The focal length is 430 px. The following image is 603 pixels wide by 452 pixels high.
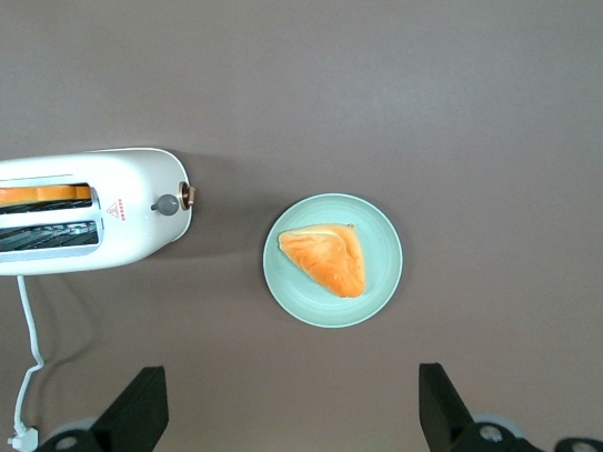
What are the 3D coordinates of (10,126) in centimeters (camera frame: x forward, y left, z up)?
(62.3, 41.4, 14.3)

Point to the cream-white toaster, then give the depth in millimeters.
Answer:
(130, 238), 478 millimeters

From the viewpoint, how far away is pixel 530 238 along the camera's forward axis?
2.025ft

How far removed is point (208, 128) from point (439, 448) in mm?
559

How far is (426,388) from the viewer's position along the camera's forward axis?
0.126 meters

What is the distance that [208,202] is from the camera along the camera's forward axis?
63.0cm

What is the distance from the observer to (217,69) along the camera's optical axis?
594mm

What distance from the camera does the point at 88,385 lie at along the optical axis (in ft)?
2.275

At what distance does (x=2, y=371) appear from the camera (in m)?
0.694

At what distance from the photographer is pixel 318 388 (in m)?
0.677

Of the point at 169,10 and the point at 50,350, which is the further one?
the point at 50,350

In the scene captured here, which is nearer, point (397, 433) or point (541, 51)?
point (541, 51)

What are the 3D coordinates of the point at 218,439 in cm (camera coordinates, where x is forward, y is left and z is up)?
(70.0, 13.3, -34.2)

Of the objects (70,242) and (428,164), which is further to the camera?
(428,164)

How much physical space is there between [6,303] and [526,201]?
0.797m

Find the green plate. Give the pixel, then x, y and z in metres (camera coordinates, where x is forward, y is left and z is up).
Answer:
[385, 269], at (0.628, -0.125, -0.063)

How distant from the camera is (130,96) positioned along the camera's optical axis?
1.991ft

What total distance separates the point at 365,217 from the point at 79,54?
46.1 cm

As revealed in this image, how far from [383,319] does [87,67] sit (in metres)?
0.561

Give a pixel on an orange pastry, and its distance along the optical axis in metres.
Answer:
(324,258), 0.594 metres
